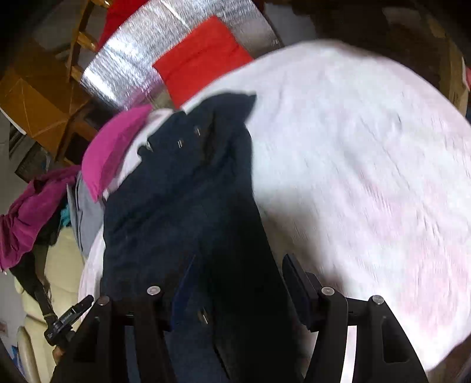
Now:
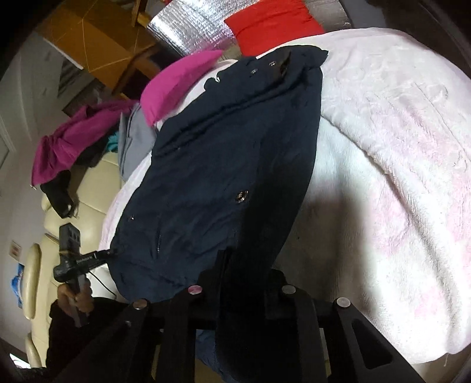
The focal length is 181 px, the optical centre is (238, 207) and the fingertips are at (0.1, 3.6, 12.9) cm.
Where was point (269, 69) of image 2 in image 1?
[195, 144]
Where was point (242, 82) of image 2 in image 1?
[170, 162]
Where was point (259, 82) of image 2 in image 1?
[186, 165]
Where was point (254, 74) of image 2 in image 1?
[181, 149]
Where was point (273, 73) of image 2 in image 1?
[199, 152]
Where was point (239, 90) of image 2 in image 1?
[168, 174]
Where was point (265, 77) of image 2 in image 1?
[192, 158]
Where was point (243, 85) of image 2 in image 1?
[171, 168]
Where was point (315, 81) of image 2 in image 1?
[243, 156]
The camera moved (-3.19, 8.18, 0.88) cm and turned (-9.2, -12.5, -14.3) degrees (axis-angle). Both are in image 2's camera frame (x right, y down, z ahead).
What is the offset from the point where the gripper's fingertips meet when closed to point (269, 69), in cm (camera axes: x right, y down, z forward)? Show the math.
Match in image 1: (195, 144)
Lens distortion: too large to triangulate
Estimated depth ~ 20.7 cm
Right of the camera ~ 4.6 cm
Down from the camera ~ -20.3 cm
From the fingertips = (right, down, depth) - fingertips = (4.6, -20.3, 20.7) - (0.1, 3.6, 12.9) = (4.5, -23.9, 7.8) cm
If I closed now, would that point be between the fingertips? no
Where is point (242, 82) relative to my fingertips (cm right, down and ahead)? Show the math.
Match in image 1: (170, 162)
Lens distortion: too large to triangulate
Estimated depth ~ 23.7 cm
Right of the camera ~ 0.6 cm
Down from the camera ~ -19.8 cm
From the fingertips = (right, down, depth) - fingertips = (0.6, -19.8, 23.7) - (0.1, 3.6, 12.9) = (0.5, -23.4, 10.8) cm
If I closed now, would that point be between the fingertips? no
